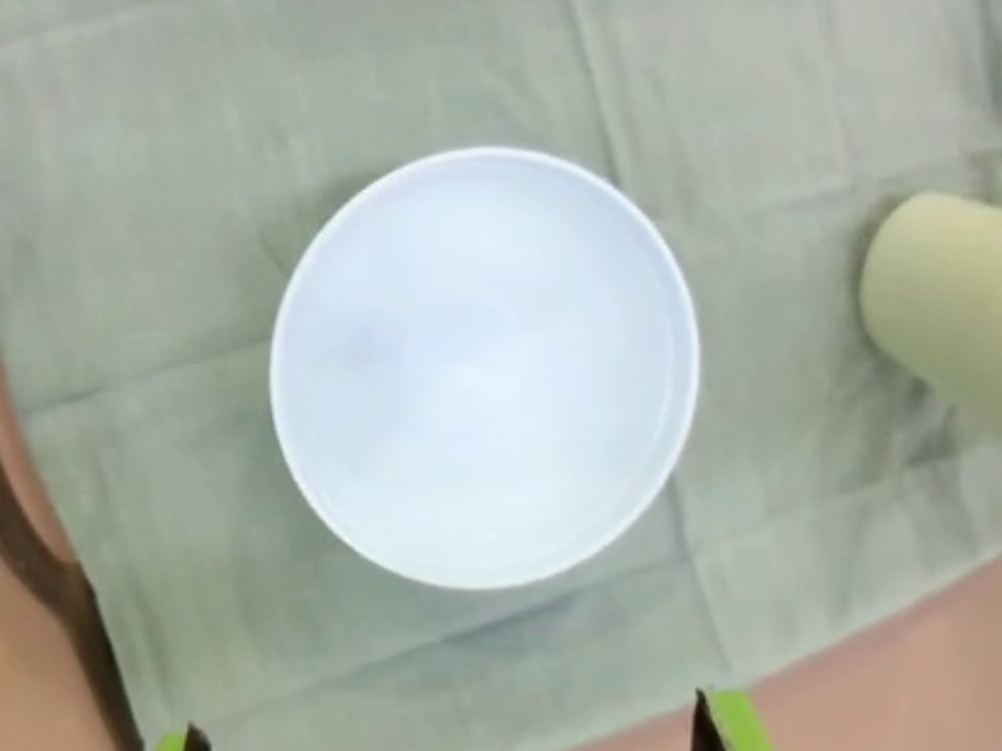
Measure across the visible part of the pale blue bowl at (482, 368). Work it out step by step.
Actual size ≈ 12.8 cm
Edge pixels: (483, 147), (483, 589)
Size in the image = 589 − 147 = 442 px
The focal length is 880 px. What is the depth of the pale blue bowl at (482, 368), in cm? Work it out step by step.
Distance = focal length × actual size / size in the image = 880 × 12.8 / 442 = 25.5 cm
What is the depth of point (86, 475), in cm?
25.5
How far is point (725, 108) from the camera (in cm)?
28.8
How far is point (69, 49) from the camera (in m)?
0.223
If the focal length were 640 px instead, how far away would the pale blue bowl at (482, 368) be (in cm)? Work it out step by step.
Distance = focal length × actual size / size in the image = 640 × 12.8 / 442 = 18.5 cm
